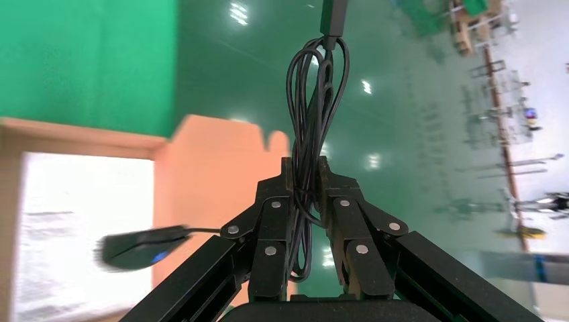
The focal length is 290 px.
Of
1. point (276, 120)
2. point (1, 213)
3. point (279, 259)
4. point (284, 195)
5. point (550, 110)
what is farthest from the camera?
point (550, 110)

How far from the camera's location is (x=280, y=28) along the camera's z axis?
740 mm

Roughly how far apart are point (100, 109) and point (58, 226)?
163mm

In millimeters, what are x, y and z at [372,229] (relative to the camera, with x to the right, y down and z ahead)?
(30, 23, 103)

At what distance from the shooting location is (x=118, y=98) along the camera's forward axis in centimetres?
42.3

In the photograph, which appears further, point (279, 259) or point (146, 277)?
point (146, 277)

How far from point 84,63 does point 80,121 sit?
0.083 m

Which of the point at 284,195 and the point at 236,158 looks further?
the point at 236,158

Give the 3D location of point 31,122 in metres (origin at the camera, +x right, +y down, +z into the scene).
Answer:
(-0.270, -0.044, 0.307)

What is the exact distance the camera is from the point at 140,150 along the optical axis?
421mm

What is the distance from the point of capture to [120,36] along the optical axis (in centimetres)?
43.9

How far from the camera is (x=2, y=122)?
0.295 meters

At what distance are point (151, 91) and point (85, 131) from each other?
0.143 metres

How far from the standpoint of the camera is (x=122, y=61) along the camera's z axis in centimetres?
43.5

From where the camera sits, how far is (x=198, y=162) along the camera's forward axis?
43.8 centimetres

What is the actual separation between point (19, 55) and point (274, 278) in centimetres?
45.1

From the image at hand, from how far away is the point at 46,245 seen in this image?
1.108 feet

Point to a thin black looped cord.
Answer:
(315,100)
